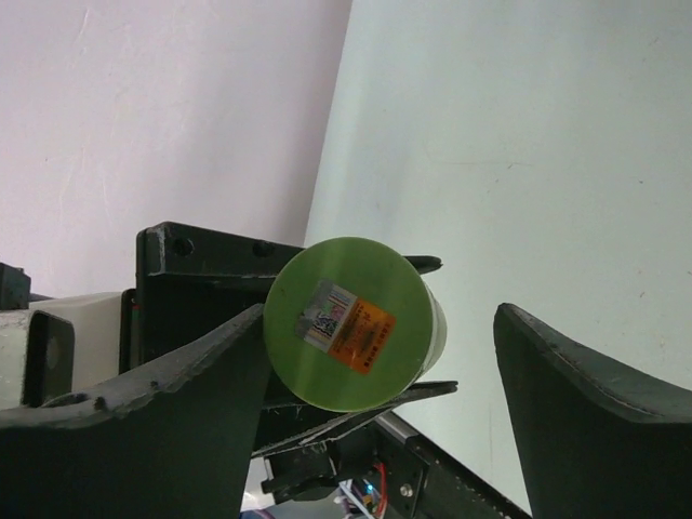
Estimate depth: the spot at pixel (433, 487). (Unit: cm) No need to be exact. Roughly 49 centimetres.
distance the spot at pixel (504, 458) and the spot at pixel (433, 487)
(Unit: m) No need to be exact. That's roughly 0.10 metres.
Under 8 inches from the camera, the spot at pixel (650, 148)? No
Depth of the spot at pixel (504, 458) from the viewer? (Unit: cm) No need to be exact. The spot at pixel (504, 458) sits about 43 centimetres away.
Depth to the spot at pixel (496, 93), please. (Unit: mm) The camera is 472 millimetres from the spot at pixel (496, 93).
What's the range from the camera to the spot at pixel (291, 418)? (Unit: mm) Looks like 189 millimetres.
